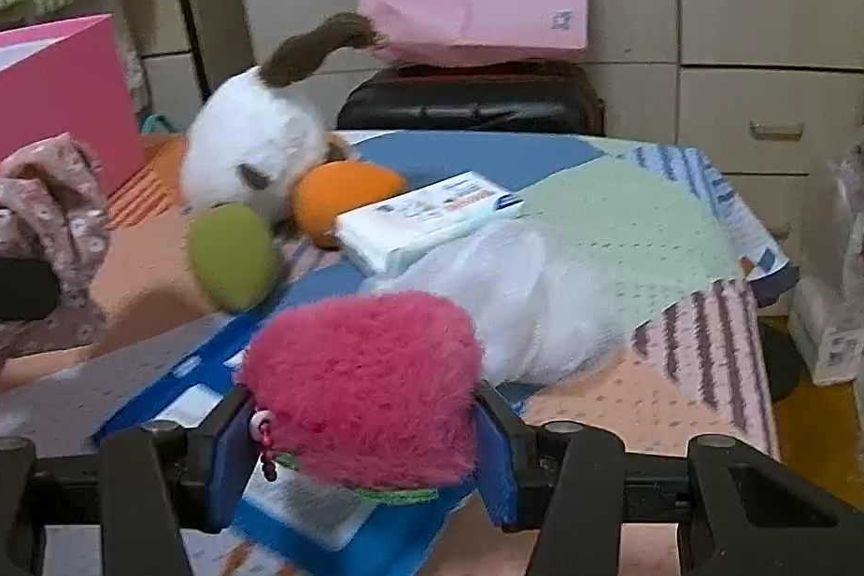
> To get the fluffy red heart-shaped plush @ (366, 386) to the black suitcase @ (553, 99), which way does it have to go in the frame: down or up?
A. down
B. up
B.
> With the fluffy red heart-shaped plush @ (366, 386) as the destination, does the black suitcase @ (553, 99) travel closer to the camera or farther from the camera?
A. farther
B. closer
B.
> To reach the black suitcase @ (553, 99), does the fluffy red heart-shaped plush @ (366, 386) need to go left or right, judging by the image?
A. right
B. left
A.
> Is the width of the fluffy red heart-shaped plush @ (366, 386) shorter than 0.07 meters?
A. No
B. Yes
B.
